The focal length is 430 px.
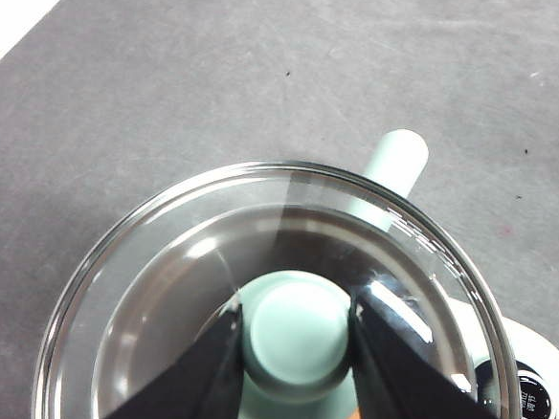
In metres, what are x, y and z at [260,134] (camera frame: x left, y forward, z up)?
(0.018, 0.413, 0.071)

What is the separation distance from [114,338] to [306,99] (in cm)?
32.7

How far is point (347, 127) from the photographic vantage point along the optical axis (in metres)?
0.415

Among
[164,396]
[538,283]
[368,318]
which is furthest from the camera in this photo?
[538,283]

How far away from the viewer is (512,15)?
482mm

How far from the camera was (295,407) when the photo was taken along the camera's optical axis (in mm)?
116

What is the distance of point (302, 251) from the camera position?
0.171 meters

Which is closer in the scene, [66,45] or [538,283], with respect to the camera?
[538,283]

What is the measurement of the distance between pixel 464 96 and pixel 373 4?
0.158 m

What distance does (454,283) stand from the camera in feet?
0.525

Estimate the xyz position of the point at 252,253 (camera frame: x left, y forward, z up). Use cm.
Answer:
(1.1, 17.2, -1.7)

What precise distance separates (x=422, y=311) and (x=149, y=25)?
449 mm

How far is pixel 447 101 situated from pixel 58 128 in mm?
376

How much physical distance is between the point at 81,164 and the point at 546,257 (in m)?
0.407

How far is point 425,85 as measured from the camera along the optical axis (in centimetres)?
43.8

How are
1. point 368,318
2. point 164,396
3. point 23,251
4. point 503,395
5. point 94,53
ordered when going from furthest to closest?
1. point 94,53
2. point 23,251
3. point 503,395
4. point 368,318
5. point 164,396

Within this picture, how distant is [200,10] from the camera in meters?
0.496

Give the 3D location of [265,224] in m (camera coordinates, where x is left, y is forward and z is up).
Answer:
(0.005, 0.172, -0.006)

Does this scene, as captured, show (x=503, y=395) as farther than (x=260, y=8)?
No

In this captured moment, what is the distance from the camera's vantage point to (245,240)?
6.80 inches

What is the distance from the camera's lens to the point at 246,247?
173 mm

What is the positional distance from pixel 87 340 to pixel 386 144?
19.6 centimetres

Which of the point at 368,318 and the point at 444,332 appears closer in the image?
the point at 368,318
